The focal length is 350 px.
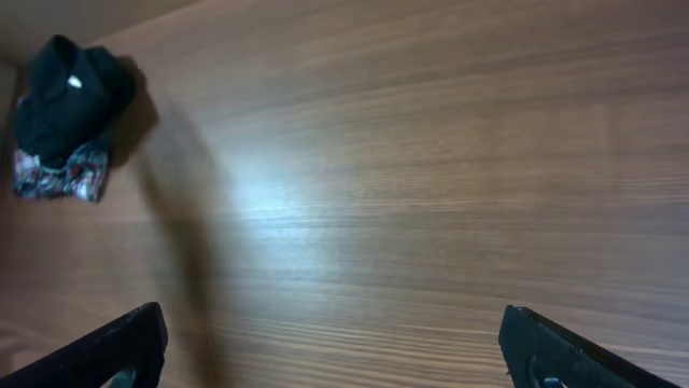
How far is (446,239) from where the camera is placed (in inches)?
14.22

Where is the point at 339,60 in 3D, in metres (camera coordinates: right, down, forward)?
(-0.002, -0.173, 0.457)

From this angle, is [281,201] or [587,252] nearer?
[587,252]

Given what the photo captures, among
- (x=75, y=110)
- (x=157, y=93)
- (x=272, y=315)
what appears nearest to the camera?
(x=272, y=315)

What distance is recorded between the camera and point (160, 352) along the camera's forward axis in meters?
0.093

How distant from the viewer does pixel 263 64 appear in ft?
1.666

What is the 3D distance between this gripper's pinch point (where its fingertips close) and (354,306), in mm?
305

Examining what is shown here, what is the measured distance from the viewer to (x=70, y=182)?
0.583 m

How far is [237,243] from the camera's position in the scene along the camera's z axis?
463 mm

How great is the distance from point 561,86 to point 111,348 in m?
0.408

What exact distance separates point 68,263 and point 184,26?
0.454 metres

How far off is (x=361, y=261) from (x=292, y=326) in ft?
0.375

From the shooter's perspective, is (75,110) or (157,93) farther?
(157,93)

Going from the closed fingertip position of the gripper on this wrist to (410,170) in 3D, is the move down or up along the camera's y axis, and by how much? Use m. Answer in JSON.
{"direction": "up", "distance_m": 0.060}

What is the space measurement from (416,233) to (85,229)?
56.3 cm

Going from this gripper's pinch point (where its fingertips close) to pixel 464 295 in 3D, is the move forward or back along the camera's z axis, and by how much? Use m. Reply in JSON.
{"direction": "forward", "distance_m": 0.249}

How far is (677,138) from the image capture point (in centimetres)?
30.3

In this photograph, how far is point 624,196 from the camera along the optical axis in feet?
1.013

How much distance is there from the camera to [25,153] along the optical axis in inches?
24.63

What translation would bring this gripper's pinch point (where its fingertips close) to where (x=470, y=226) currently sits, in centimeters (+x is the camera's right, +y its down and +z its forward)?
(13.2, -0.1, 25.9)

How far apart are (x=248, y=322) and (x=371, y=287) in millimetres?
169

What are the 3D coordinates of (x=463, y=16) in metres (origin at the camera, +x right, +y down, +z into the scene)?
(0.142, -0.204, 0.402)

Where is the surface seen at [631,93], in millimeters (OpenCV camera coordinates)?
(271, -93, 322)

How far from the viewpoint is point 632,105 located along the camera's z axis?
0.320m

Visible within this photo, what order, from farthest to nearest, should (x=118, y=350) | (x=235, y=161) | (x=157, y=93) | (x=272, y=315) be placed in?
(x=157, y=93), (x=235, y=161), (x=272, y=315), (x=118, y=350)

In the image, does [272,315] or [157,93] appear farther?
[157,93]

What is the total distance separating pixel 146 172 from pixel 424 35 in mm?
465
